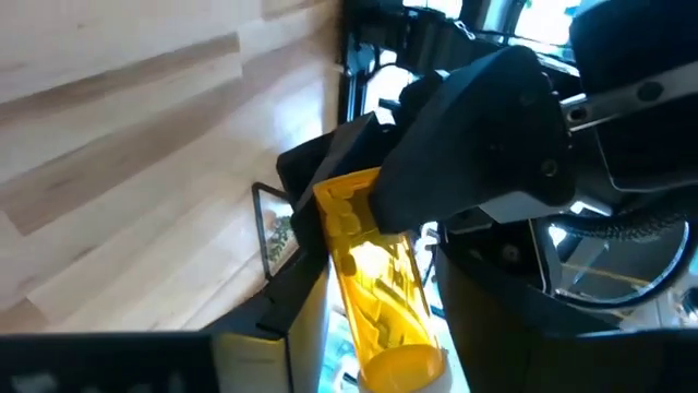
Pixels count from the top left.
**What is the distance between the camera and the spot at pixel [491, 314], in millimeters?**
73

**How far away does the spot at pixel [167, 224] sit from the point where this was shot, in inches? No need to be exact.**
14

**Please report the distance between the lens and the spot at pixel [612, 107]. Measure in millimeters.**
116

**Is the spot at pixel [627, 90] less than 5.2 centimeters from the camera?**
no

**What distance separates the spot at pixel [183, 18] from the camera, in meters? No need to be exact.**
0.29

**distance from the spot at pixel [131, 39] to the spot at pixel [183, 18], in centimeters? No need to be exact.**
5

